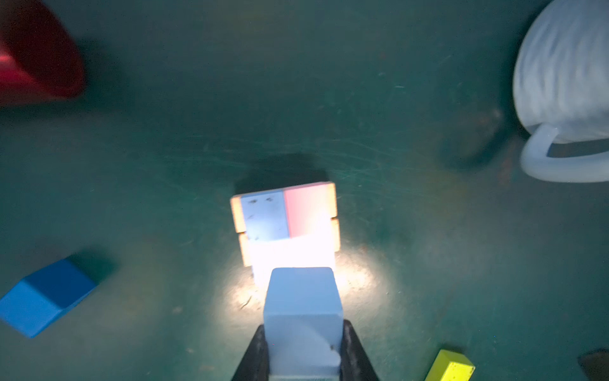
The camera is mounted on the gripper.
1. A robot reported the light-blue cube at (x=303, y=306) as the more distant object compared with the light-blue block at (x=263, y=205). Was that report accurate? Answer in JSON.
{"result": "no"}
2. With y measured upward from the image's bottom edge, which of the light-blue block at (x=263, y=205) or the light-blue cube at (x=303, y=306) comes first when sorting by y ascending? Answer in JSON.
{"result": "the light-blue cube"}
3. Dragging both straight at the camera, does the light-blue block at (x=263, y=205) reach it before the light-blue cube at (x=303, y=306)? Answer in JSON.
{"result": "no"}
